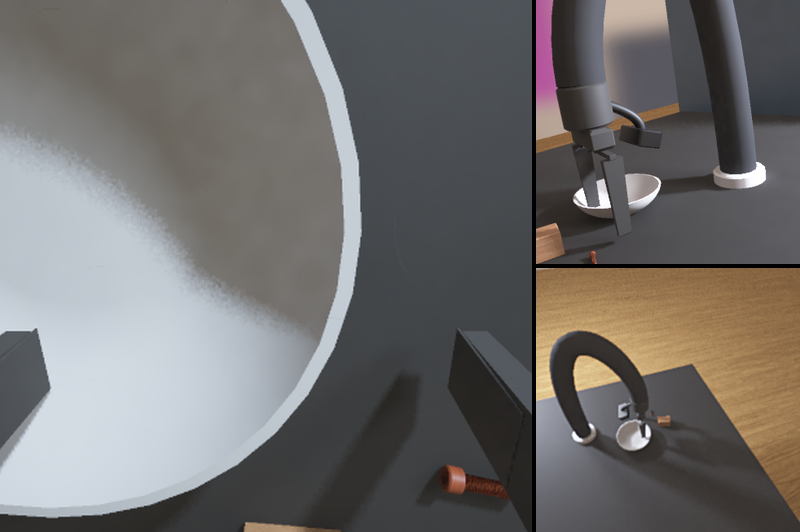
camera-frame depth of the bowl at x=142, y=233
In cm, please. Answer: approximately 11.1 centimeters
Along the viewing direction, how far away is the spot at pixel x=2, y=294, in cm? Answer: approximately 11.9 centimeters
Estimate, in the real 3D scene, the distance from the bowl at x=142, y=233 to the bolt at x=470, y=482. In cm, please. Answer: approximately 12.2 centimeters
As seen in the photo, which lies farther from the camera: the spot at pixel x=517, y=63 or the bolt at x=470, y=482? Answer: the bolt at x=470, y=482
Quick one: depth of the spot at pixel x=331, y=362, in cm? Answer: approximately 12.4 centimeters
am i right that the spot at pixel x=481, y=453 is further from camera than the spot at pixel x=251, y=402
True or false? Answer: true
